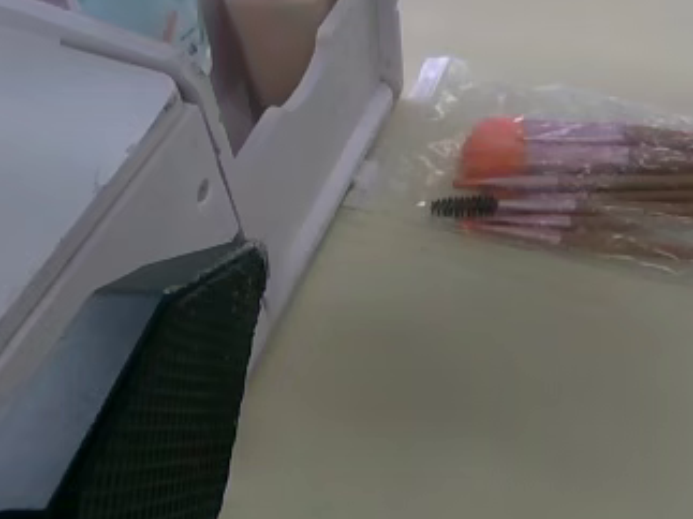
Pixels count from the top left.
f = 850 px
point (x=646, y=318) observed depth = 272 mm
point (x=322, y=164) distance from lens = 290 mm
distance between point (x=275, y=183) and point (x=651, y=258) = 130 mm
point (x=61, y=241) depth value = 171 mm
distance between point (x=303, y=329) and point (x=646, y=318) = 114 mm
